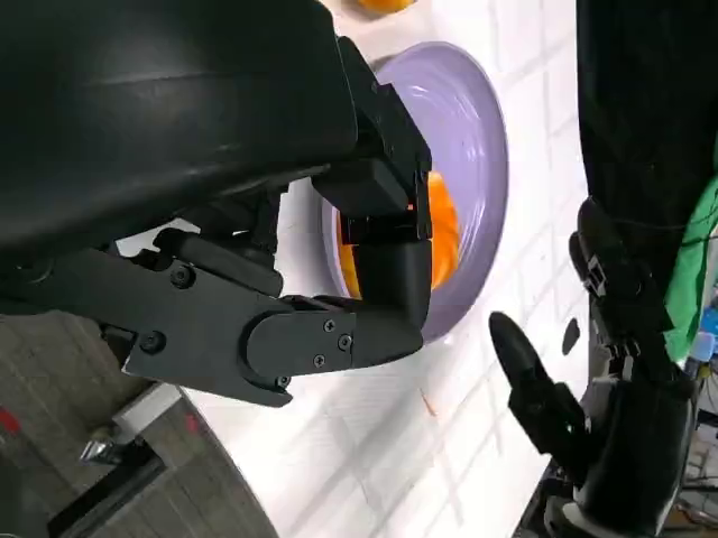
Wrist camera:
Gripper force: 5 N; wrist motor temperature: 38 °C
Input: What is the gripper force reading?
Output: The gripper force reading is 5 N.
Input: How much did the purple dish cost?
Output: I can't tell its price from the photo.
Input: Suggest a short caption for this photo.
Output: Robot grippers over a white table
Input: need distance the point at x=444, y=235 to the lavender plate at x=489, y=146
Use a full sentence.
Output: The vector from the point at x=444, y=235 to the lavender plate at x=489, y=146 has a length of 4.3 inches.
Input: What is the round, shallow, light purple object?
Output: It is a plate.
